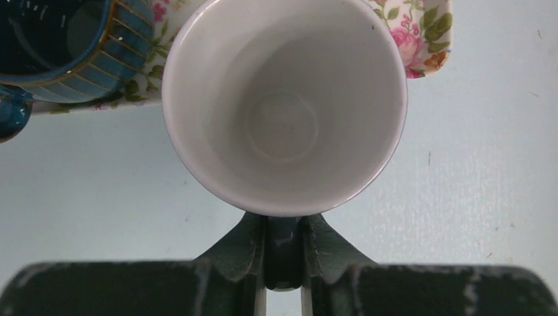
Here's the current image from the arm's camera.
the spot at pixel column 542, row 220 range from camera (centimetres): 23.6
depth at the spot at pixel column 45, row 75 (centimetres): 12.7
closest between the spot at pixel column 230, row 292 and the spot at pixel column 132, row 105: spot at pixel column 230, row 292
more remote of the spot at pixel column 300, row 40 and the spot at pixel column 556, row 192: spot at pixel column 556, row 192
